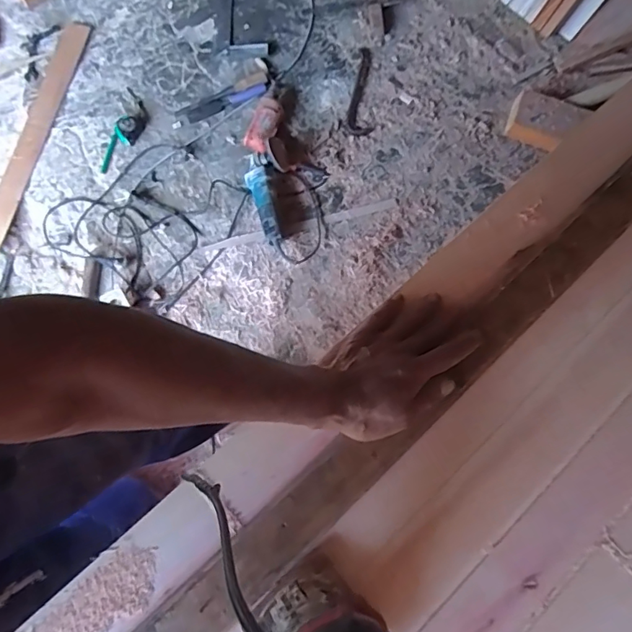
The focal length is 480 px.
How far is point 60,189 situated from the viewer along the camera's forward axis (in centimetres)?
129.5

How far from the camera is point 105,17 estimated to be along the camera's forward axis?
1410mm

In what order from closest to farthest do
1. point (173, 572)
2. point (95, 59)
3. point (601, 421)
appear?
point (173, 572), point (601, 421), point (95, 59)

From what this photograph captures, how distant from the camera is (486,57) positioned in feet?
4.789

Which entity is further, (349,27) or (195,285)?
(349,27)

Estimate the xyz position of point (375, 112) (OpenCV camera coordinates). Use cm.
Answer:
(17.4, -60.0, 140.9)

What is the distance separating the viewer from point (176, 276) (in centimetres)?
125.5

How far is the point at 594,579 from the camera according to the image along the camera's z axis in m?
0.432

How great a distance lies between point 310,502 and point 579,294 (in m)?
0.345

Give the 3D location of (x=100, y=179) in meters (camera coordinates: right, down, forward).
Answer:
(-0.592, -0.373, 1.310)

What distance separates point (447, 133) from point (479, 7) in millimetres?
453

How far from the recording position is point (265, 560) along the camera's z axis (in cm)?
41.6

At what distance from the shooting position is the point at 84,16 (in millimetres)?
1407

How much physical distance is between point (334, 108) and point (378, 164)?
22.3cm

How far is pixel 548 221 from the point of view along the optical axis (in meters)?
0.532

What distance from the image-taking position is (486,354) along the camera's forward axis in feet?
1.547

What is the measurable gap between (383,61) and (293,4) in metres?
0.344

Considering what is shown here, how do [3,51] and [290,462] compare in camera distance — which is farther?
[3,51]

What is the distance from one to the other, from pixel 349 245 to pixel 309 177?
9.05 inches

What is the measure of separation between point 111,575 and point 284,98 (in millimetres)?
1292

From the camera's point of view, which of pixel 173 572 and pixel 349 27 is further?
pixel 349 27

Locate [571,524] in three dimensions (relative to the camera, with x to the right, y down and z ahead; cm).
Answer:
(23.8, 19.5, 44.6)

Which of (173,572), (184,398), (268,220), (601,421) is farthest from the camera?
(268,220)
